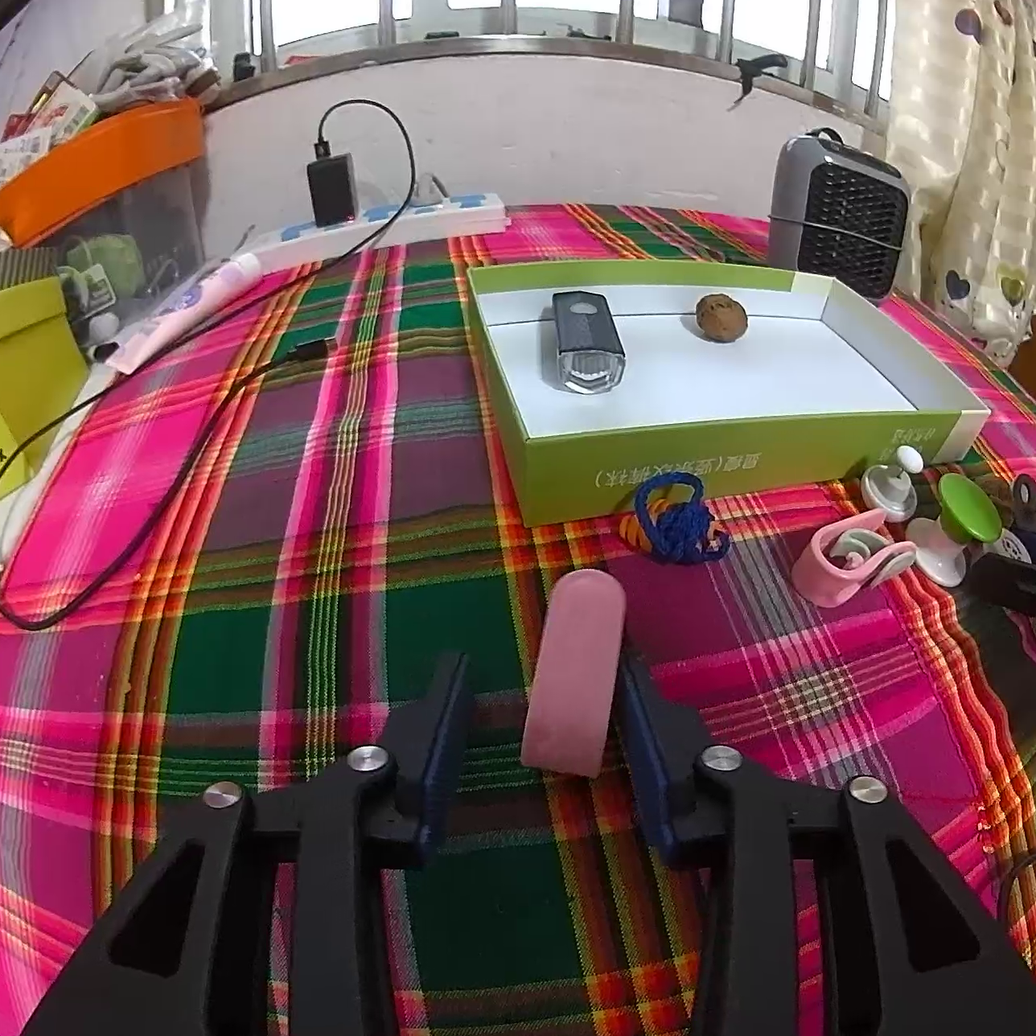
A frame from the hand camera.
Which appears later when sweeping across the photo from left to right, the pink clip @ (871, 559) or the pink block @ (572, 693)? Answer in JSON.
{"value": "the pink clip"}
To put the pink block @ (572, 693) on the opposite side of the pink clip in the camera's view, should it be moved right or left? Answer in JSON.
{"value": "right"}
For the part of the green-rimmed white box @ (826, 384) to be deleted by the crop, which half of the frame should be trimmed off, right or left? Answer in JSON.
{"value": "right"}
